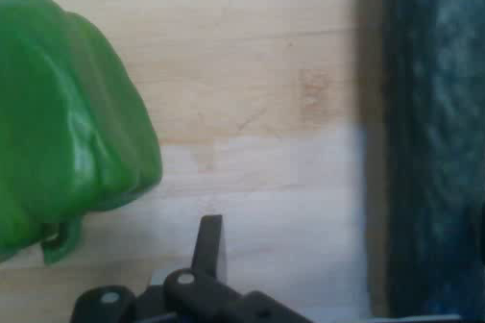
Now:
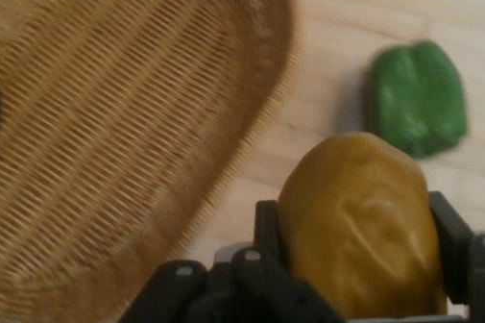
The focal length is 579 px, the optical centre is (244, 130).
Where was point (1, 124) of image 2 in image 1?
out of view
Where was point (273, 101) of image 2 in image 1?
out of view
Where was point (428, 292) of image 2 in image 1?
moved
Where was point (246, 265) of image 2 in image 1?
on the gripper
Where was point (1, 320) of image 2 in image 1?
out of view
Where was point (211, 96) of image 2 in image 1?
out of view
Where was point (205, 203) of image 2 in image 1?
out of view
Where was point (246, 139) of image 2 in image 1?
out of view
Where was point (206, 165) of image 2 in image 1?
out of view
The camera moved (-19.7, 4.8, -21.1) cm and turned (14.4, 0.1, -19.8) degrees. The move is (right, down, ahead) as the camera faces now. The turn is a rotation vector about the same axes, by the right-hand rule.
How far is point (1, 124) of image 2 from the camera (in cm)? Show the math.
Same point in image 1: out of view, so can't triangulate
Depth by eye ≈ 43.3 cm
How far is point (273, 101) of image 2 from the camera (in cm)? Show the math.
Same point in image 1: out of view, so can't triangulate
Depth by eye ≈ 36.7 cm
